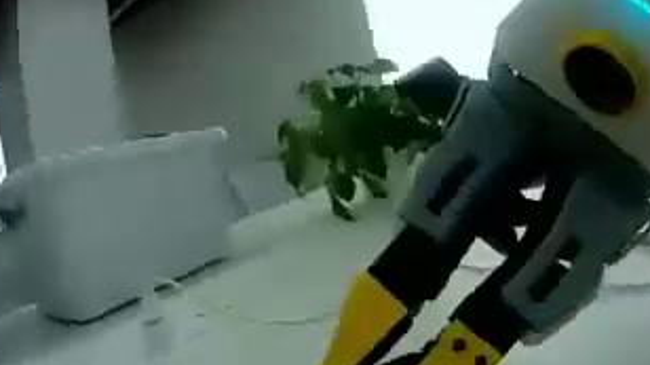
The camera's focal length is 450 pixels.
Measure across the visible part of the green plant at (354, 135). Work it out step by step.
Actual span ≈ 26.9 cm
Opposite edges: (302, 83), (390, 171)
Span in the image = √((390 − 302)² + (171 − 83)²) = 124 px
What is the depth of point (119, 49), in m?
4.05
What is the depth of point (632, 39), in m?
0.09
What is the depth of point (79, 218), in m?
0.57
